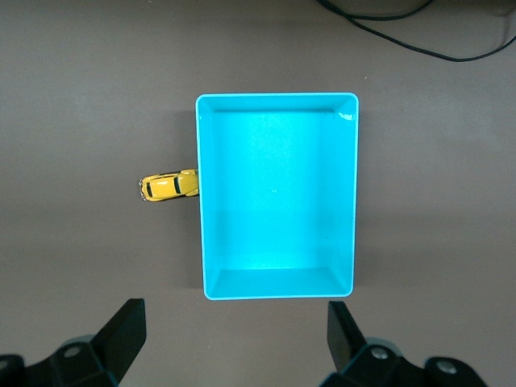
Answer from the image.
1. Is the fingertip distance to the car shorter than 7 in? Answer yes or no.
No.
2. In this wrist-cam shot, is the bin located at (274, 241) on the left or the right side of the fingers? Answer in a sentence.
The side of the gripper that the bin is on is the right.
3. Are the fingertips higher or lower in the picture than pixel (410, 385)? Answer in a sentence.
In the picture, the fingertips appear higher than pixel (410, 385).
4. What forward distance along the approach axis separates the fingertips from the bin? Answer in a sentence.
Along where the gripper points, the separation between its tips and the bin is 16.1 in.
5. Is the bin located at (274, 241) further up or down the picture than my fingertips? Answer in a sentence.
In the picture, the bin located at (274, 241) appears further up.
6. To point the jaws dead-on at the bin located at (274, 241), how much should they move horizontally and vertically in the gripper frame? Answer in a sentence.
The sideways and vertical offset from the gripper's axis to the bin located at (274, 241) is 1.6 in right and 2.9 in down.
